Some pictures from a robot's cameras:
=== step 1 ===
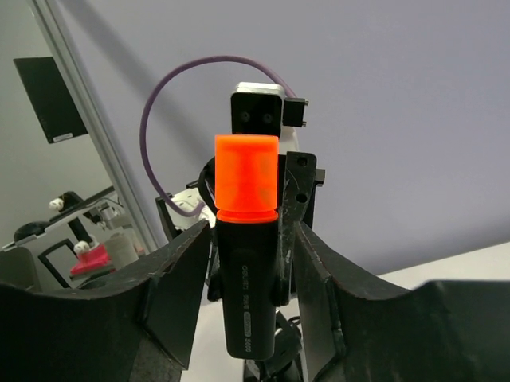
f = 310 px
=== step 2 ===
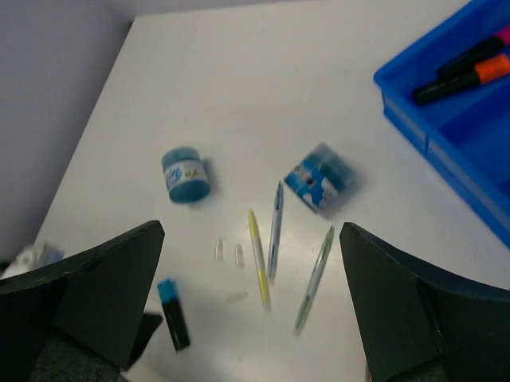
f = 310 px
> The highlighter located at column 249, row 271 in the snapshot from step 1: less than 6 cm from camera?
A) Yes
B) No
B)
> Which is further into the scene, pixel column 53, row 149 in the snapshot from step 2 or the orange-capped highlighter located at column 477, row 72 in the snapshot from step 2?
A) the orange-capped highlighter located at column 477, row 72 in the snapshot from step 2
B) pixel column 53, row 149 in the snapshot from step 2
B)
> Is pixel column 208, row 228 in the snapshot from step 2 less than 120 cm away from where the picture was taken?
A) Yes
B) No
A)
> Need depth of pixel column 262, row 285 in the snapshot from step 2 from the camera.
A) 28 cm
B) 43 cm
B)
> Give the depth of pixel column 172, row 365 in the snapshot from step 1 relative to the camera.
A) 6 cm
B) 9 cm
B)
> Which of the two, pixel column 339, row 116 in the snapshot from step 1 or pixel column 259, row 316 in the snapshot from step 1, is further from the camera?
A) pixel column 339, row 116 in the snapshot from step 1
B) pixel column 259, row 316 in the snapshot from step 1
A)
